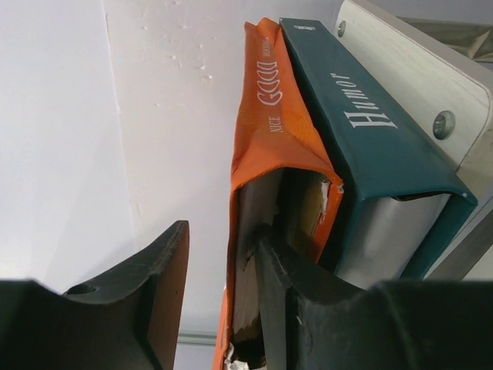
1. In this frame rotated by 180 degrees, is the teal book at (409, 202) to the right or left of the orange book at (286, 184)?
Left
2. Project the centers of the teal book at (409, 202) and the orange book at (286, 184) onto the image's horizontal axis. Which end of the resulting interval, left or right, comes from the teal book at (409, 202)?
Right
